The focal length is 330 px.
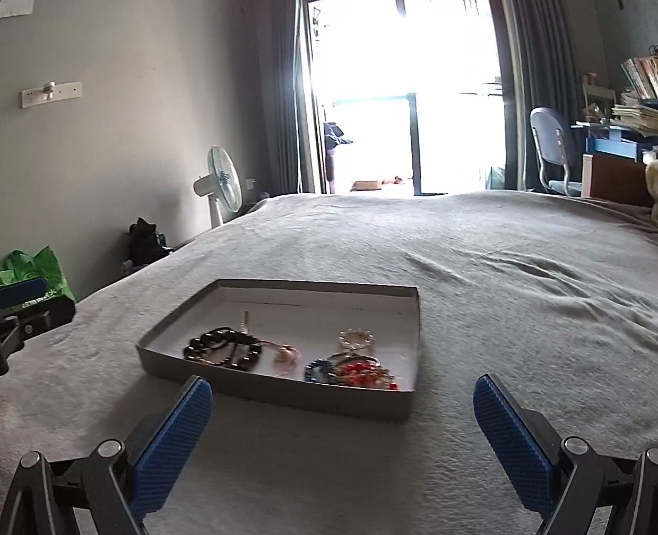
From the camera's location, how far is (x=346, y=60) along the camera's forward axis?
262.6cm

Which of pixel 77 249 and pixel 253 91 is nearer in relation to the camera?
pixel 77 249

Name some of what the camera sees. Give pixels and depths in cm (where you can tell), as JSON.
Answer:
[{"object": "green bag", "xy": [33, 273]}, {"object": "black bead bracelet", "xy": [227, 351]}, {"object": "fan", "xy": [222, 186], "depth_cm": 182.8}, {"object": "pink charm cord", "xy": [285, 356]}, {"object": "shallow grey cardboard tray", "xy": [291, 398], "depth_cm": 26.2}, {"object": "pearl bracelet", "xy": [357, 337]}]

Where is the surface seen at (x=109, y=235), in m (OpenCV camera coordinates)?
(-1.120, -0.180, 1.392)

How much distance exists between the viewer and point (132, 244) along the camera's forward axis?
143.6cm

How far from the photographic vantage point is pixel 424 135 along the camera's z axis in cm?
256.3

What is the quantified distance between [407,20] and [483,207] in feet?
7.794

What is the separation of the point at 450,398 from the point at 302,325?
20.5 centimetres

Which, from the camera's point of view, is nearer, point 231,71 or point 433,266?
point 433,266

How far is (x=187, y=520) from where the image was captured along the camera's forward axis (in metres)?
0.156

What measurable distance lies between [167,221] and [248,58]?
1594 millimetres

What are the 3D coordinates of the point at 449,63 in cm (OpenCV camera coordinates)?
(97.3, -171.8, 219.8)

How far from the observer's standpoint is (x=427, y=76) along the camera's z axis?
2335 mm

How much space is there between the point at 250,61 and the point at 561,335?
2.859 m

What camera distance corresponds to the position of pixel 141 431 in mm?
73

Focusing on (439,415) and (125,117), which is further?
(125,117)

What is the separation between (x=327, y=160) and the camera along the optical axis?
2.936 metres

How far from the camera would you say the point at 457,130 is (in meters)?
2.420
